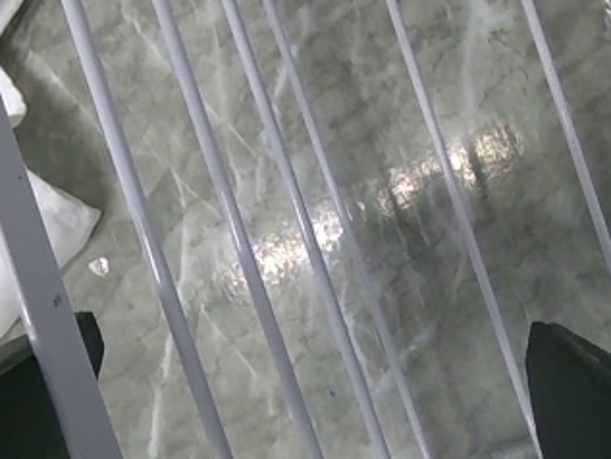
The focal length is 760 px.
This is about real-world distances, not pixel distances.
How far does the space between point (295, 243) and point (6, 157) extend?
0.120 metres

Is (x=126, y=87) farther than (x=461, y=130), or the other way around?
(x=126, y=87)

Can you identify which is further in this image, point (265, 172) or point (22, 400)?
point (265, 172)

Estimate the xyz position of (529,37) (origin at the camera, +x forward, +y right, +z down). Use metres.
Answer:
(0.201, 0.060, -0.051)

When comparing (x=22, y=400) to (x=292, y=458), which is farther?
(x=292, y=458)

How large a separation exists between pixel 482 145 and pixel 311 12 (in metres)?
0.063

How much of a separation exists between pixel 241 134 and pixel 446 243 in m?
0.070

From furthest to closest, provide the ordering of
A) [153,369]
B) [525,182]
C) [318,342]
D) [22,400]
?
[153,369], [318,342], [525,182], [22,400]

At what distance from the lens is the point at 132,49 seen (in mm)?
242

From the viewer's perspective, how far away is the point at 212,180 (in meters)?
0.228

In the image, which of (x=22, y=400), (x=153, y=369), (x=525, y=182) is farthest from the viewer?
(x=153, y=369)

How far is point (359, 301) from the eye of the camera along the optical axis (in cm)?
22.5

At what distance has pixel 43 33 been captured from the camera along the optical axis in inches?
9.93

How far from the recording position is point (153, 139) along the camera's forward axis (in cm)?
24.3

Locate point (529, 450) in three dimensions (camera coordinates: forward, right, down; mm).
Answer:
(212, 64, 63)

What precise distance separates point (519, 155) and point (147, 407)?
0.146 meters

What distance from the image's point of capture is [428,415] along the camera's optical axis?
221 mm

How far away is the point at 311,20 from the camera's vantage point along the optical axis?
221mm

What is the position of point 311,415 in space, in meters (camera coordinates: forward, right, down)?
(0.233, 0.002, 0.058)

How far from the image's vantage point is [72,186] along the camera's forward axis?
10.03 inches

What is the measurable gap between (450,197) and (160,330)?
0.104 m

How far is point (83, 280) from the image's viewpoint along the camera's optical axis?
25.7 cm
